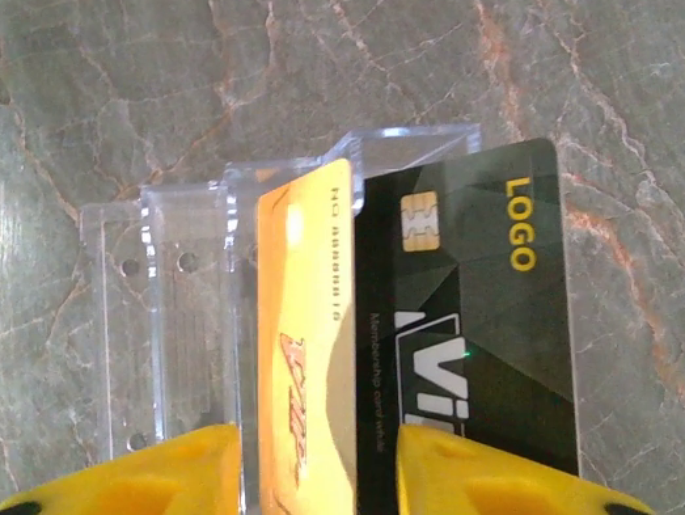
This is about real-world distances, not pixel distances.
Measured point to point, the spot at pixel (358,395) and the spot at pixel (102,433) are 114 mm apart.
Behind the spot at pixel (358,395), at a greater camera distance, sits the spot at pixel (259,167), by 73 mm.
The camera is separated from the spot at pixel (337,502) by 104 mm.
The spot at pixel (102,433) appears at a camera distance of 176 mm.
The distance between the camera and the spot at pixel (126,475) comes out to 71 mm.
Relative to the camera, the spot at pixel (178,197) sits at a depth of 182 mm.
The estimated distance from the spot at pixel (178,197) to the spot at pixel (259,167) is 31 mm.
